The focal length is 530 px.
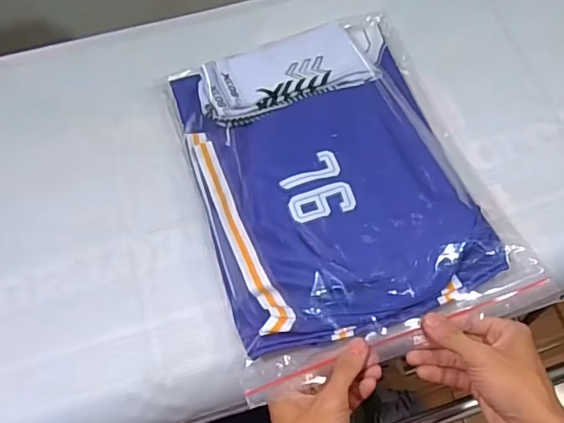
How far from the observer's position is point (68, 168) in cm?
61.3

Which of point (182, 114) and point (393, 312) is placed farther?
point (182, 114)

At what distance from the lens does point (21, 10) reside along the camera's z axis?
1.543 metres

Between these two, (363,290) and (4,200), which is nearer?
(363,290)

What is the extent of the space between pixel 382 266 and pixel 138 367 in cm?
23.9

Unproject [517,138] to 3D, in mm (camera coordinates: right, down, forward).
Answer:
(259, -80, 560)

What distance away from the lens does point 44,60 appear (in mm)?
672

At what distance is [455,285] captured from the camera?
0.467m

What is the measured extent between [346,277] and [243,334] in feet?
0.348

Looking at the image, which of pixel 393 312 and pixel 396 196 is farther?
pixel 396 196

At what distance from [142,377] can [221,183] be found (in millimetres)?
201

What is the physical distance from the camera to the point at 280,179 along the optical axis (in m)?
0.537

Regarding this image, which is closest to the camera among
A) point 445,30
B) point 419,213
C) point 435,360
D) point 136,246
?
point 435,360

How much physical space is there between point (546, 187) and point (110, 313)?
45.3cm

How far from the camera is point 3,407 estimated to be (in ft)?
1.641

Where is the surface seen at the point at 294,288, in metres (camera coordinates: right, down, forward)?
(0.013, 0.070, 0.478)

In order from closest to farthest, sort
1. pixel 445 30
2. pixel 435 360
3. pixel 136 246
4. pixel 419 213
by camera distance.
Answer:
pixel 435 360
pixel 419 213
pixel 136 246
pixel 445 30

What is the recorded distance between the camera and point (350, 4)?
0.647m

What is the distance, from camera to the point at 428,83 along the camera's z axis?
0.610 meters

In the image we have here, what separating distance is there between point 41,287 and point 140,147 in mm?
176

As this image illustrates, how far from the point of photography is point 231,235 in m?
0.525

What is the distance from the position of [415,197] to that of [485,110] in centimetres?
15.8

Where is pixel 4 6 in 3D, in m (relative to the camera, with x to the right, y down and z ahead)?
(-0.696, -0.516, 1.508)
